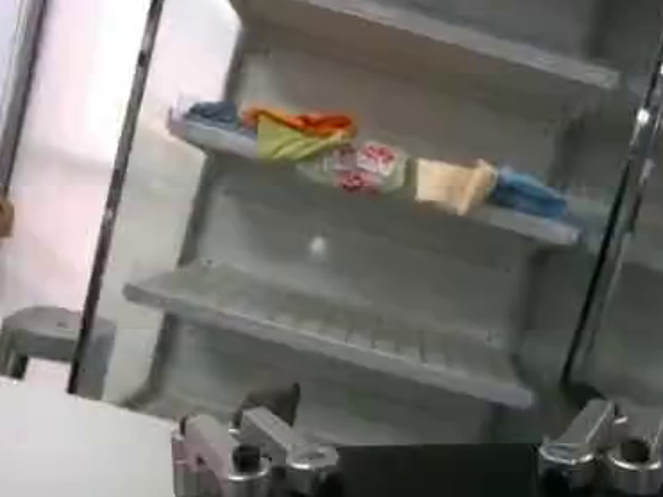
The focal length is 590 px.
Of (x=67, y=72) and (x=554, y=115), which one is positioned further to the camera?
(x=67, y=72)

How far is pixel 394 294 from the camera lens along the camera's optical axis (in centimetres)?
158.1

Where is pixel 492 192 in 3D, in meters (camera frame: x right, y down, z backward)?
(0.340, -0.118, -1.219)

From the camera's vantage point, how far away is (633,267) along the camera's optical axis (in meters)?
1.131

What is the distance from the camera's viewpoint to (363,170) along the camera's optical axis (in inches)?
47.66

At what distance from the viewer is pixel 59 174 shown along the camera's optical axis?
1.947 m

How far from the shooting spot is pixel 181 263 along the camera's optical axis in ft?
5.361

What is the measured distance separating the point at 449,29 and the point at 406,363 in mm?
684

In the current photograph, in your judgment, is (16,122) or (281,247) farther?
(16,122)

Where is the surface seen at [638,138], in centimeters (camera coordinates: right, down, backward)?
(56.8, -20.4, -103.6)

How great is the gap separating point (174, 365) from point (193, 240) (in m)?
0.344

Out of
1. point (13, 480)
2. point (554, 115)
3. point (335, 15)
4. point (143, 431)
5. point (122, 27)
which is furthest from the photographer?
point (122, 27)

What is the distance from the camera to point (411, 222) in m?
1.563

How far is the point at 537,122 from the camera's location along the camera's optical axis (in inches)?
59.58

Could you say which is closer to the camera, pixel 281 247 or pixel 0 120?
pixel 281 247

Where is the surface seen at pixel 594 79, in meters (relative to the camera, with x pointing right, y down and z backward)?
(0.529, -0.341, -1.143)

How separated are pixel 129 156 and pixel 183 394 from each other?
74.0 cm

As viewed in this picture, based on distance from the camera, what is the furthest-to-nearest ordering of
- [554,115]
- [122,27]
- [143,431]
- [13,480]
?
[122,27], [554,115], [143,431], [13,480]

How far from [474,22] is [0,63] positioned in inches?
56.70

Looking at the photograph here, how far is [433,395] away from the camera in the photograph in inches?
61.19

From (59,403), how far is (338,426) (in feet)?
3.645

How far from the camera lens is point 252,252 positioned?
1636 mm

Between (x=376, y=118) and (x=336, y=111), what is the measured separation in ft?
0.348
